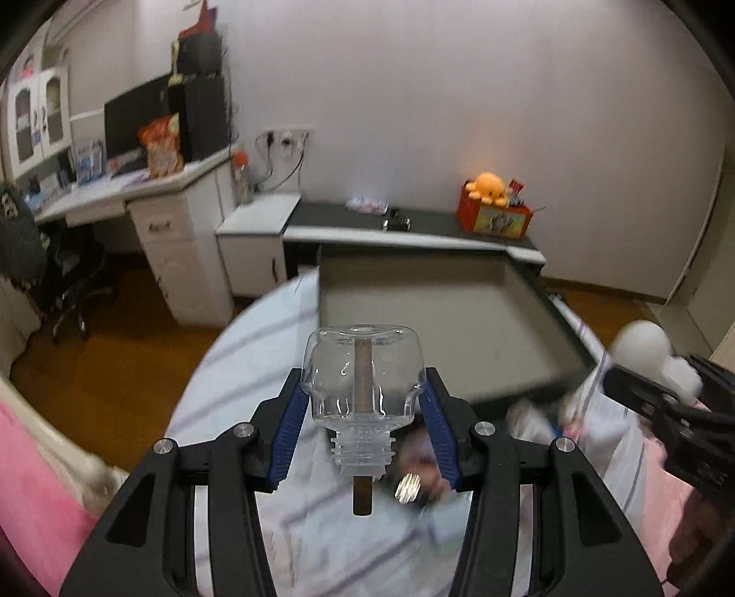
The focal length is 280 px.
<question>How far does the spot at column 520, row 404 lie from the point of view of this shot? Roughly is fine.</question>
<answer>Approx. 0.21 meters.</answer>
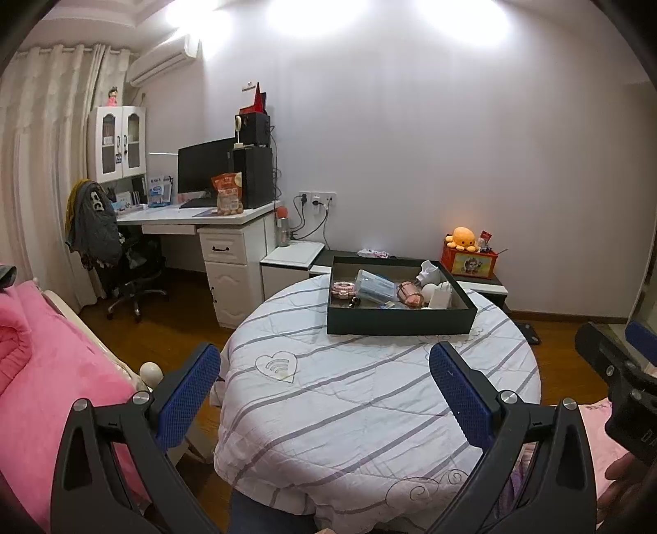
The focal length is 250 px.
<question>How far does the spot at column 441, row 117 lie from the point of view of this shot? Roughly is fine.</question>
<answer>Approx. 1.22 meters.</answer>
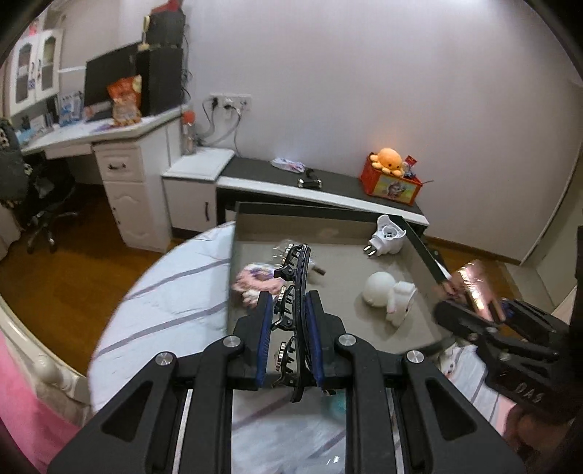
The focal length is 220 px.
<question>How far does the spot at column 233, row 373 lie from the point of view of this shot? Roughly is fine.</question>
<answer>Approx. 0.06 meters.</answer>
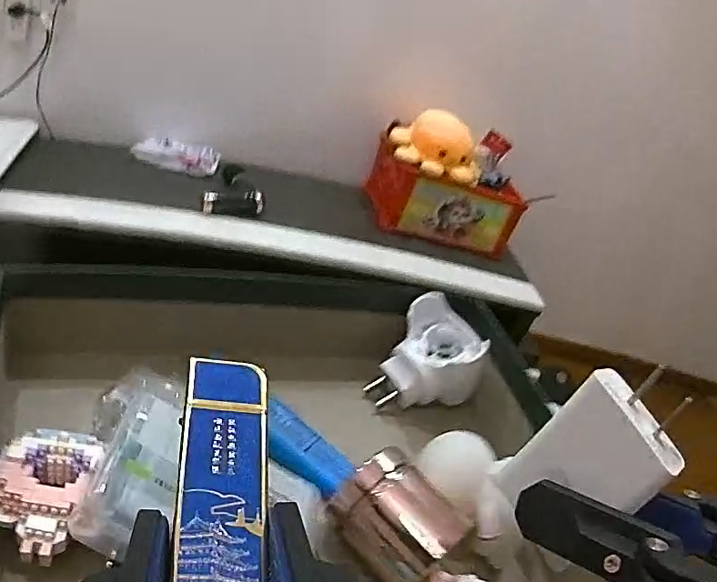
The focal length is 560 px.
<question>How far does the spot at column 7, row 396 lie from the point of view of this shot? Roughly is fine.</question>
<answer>Approx. 0.23 meters.</answer>
